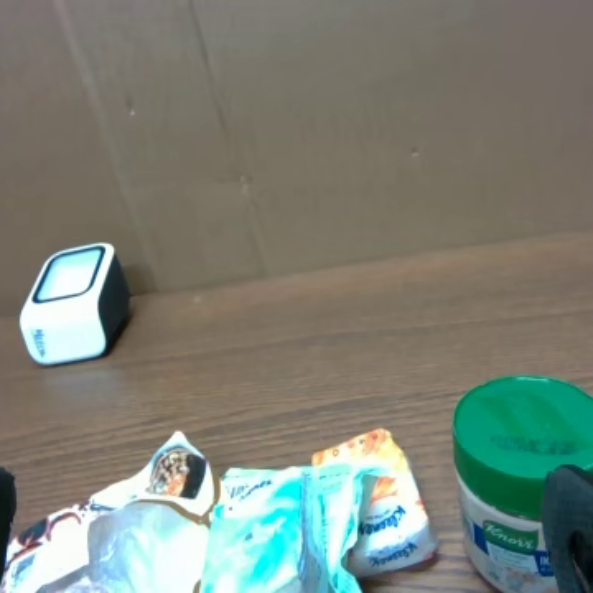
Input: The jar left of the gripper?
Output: Nope.
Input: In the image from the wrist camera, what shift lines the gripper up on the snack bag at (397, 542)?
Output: Right 5.3 centimetres, then down 15.1 centimetres.
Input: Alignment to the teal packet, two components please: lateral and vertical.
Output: Left 0.2 centimetres, then down 11.3 centimetres.
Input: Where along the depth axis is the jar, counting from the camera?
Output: Around 22.8 centimetres.
